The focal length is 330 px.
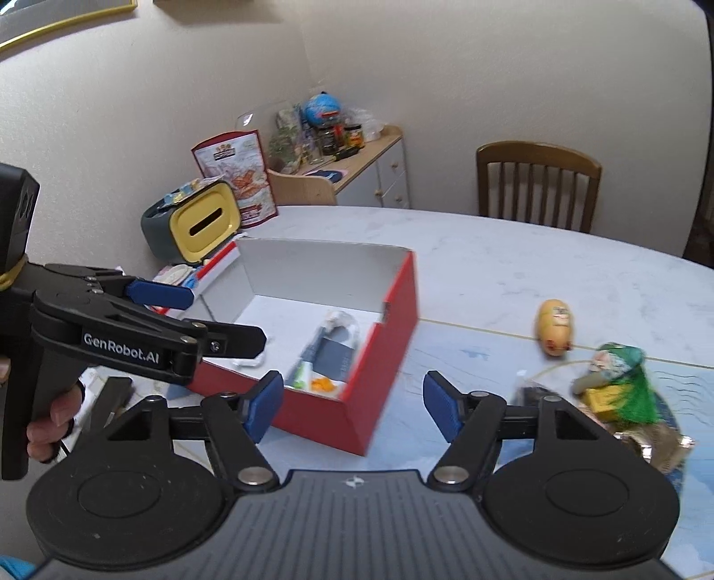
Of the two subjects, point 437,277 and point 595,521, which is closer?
point 595,521

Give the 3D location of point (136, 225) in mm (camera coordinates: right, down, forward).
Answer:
(-502, -168, 641)

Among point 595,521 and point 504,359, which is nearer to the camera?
point 595,521

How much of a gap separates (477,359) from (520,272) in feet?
0.629

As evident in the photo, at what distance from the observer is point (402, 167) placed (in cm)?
121.5

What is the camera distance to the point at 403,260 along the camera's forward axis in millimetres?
385

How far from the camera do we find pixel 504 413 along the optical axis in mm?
80

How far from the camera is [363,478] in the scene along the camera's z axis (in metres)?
0.055

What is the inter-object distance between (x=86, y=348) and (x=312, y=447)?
26.8 cm

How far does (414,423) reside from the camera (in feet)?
1.066

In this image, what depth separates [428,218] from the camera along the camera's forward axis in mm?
647

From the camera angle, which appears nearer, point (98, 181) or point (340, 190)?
point (98, 181)

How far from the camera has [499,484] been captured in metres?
0.050

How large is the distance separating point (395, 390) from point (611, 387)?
24.3 centimetres

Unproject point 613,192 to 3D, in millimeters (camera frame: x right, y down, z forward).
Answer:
(969, -395, 923)

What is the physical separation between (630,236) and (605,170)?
30.3cm

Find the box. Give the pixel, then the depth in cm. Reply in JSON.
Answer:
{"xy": [390, 357], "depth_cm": 34.1}

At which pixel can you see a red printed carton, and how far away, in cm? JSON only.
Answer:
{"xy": [234, 171], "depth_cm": 68.2}

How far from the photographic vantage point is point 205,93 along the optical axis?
72.6 centimetres
